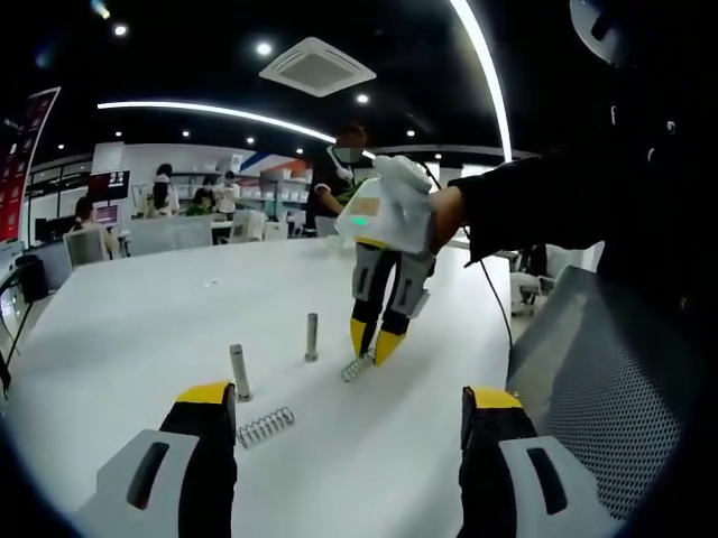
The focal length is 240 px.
The surface at column 223, row 288 sits deeper in the scene than the surface at column 261, row 433, by 0.321 m.
Looking at the surface at column 275, row 346 and the surface at column 247, row 191, what sits nearer the lens is the surface at column 275, row 346.
The depth of the surface at column 302, row 408 minus the depth of the surface at column 434, row 473 comes out to 0.065 m.
Taking depth into account, the surface at column 302, row 408 and the surface at column 261, row 433 are 0.048 m apart.
The picture puts the surface at column 444, row 364 at a depth of 0.282 m.
The surface at column 223, row 288 and the surface at column 434, row 473 are 0.512 m apart.
